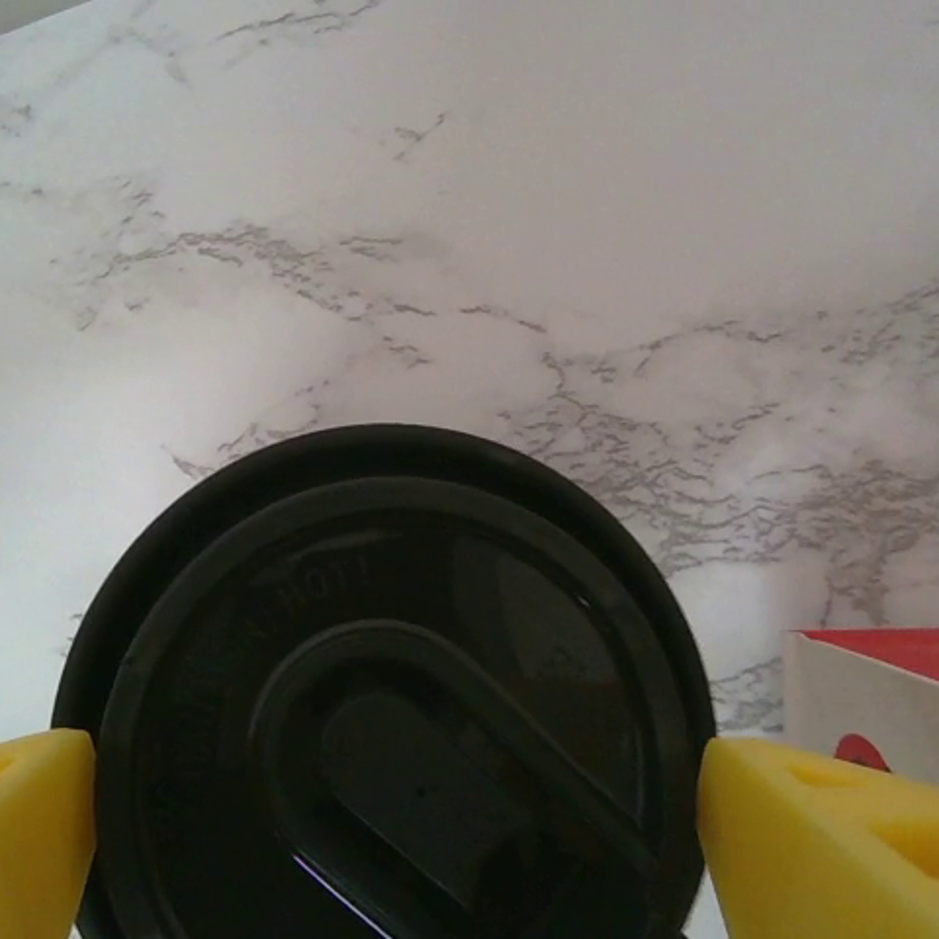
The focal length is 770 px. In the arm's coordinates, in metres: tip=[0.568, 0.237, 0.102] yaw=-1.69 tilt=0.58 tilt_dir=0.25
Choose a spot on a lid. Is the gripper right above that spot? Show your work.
Lid: pixel (396, 666)
Where the gripper would land: (399, 773)
Offset right in the picture ~ 0.001 m
Offset up in the picture ~ 0.013 m
Picture right, in the arm's axes = (cos(yaw), sin(yaw)) = (cos(-1.69), sin(-1.69)) = (-0.119, -0.993)
Picture up, in the arm's axes = (-sin(yaw), cos(yaw)) = (0.993, -0.119)
Move = offset right * picture right + offset up * picture up = 0.001 * (-0.119, -0.993) + 0.013 * (0.993, -0.119) = (0.013, -0.003) m
Target = tip + move = (0.568, 0.237) + (0.013, -0.003) = (0.581, 0.234) m
Length of the move = sqrt(0.013**2 + (-0.003)**2) = 0.013 m
Lined up (within 0.02 m)? 0.013 < 0.02, so yes
